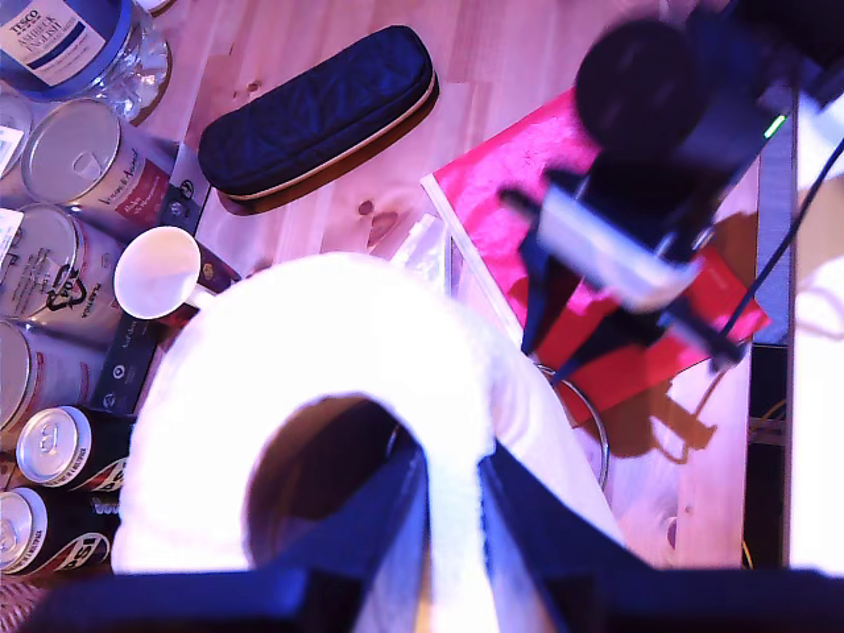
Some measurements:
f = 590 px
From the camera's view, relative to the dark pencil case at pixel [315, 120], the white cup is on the left.
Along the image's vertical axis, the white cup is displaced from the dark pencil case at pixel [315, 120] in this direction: down.
